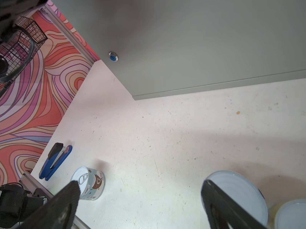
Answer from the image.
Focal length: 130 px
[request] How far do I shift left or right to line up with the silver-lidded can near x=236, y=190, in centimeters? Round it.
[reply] 14 cm to the right
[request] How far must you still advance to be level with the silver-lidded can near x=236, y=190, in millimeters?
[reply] ~52 mm
